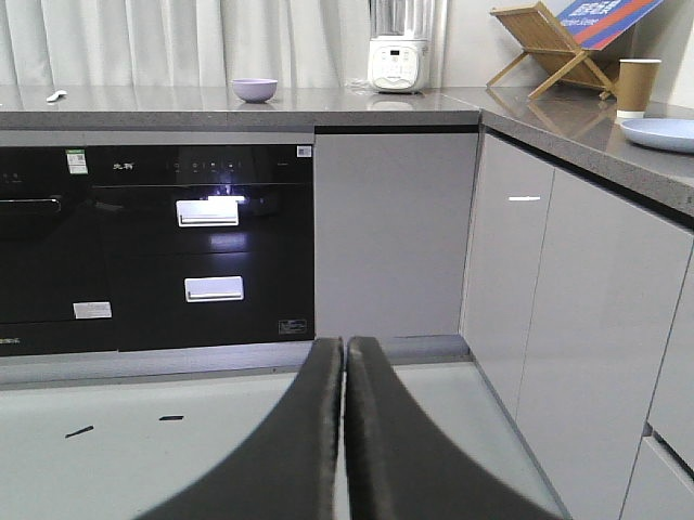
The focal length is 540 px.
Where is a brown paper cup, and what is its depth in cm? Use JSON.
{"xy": [637, 88], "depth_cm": 124.4}
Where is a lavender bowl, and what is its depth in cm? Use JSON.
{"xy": [255, 89], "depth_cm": 150.4}
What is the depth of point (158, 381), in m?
1.684
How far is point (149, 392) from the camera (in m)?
1.634
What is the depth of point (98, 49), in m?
1.895
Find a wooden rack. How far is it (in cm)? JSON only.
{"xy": [548, 44], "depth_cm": 174.5}
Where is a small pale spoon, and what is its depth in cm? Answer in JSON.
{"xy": [58, 96], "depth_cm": 157.2}
